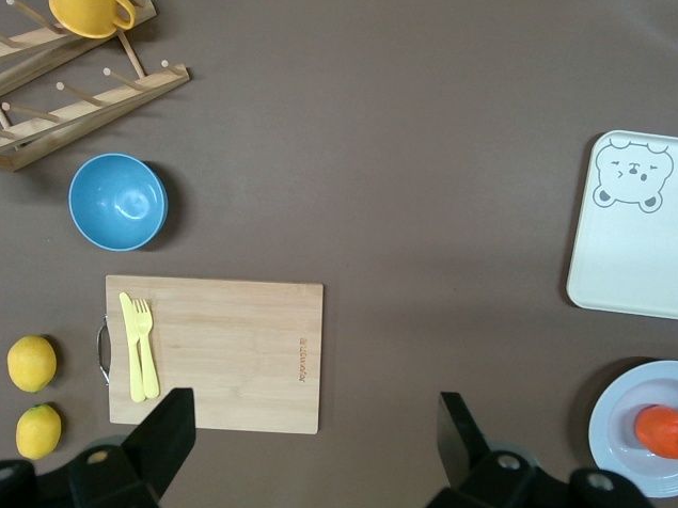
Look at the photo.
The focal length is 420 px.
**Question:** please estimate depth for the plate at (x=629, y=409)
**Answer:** ~637 millimetres.

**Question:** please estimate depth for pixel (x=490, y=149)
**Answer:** ~609 millimetres.

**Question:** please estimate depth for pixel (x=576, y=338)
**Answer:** ~637 millimetres.

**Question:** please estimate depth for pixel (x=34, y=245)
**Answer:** ~636 millimetres.

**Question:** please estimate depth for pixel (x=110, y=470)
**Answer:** ~101 millimetres.

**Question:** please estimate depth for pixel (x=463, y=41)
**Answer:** ~594 millimetres.

